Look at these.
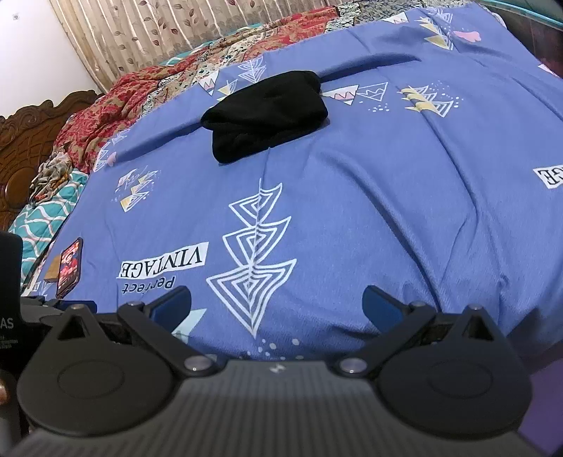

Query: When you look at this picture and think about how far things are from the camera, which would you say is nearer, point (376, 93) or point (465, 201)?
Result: point (465, 201)
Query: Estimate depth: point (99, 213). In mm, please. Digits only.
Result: 536
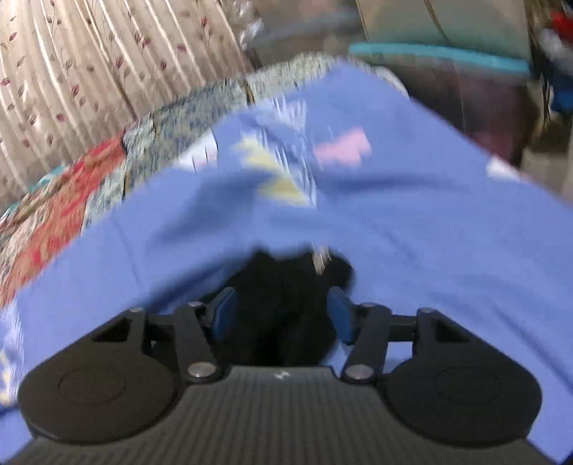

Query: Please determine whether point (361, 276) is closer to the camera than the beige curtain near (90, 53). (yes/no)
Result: yes
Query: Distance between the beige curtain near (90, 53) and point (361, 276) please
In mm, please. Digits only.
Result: 1302
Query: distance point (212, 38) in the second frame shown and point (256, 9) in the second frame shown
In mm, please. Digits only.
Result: 422
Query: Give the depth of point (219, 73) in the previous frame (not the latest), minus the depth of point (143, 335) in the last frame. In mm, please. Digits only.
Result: 582
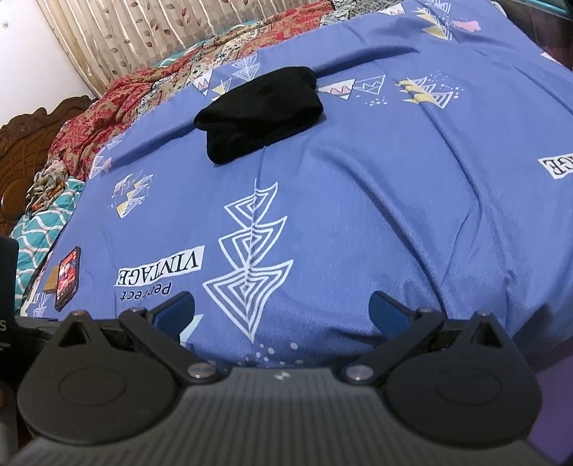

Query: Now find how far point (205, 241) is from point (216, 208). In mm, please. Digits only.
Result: 59
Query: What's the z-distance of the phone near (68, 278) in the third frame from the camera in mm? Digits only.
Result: 418
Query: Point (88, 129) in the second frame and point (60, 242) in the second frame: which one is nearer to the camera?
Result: point (60, 242) in the second frame
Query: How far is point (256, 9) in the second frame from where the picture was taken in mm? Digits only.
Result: 621
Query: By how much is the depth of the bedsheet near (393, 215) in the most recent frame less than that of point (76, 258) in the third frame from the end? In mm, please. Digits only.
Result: 231
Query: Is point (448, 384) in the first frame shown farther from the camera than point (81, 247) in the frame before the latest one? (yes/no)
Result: no
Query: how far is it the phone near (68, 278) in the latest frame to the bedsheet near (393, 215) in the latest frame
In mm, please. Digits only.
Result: 586
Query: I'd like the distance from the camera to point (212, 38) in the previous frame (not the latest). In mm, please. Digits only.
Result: 937
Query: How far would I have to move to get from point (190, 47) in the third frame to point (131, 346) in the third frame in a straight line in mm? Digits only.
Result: 1508
